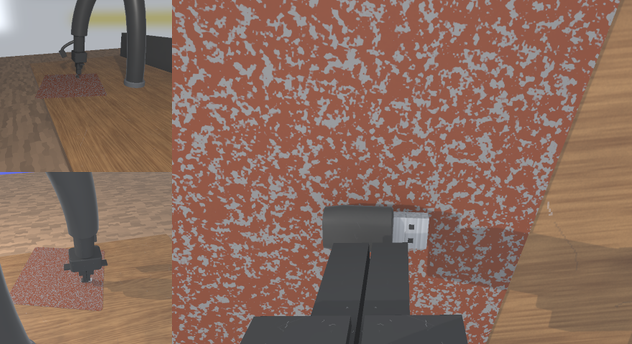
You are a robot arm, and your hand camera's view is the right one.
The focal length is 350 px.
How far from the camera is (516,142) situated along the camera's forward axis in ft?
0.373

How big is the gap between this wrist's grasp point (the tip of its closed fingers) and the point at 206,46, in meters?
0.082

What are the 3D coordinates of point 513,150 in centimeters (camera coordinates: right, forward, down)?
(3.7, 11.5, -0.7)

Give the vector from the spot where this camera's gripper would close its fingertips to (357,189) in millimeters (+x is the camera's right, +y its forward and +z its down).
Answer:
(-6, 10, -24)

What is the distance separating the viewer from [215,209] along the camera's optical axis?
0.393 ft

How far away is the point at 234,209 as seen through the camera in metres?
0.120

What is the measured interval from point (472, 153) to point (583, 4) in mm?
53

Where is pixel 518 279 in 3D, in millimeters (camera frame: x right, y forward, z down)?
(45, 135, 42)

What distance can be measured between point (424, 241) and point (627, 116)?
0.256ft

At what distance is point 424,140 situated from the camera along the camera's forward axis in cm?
11.2

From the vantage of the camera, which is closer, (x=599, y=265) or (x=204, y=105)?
(x=204, y=105)

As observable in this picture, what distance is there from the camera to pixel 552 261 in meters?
0.132

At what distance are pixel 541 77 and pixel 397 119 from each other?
0.151 feet

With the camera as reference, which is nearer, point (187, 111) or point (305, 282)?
point (187, 111)

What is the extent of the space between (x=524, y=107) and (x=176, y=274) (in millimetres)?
137

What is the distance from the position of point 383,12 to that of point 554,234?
0.316 ft

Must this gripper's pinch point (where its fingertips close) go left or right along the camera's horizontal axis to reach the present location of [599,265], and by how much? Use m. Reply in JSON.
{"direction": "right", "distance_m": 0.085}

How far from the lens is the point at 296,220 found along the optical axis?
12.2cm

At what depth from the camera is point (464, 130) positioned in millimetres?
112

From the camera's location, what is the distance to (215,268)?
128 mm

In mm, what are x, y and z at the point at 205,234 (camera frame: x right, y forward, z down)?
(-70, 123, 22)

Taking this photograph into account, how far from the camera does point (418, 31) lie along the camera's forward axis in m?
0.101

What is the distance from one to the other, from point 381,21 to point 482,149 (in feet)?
0.165
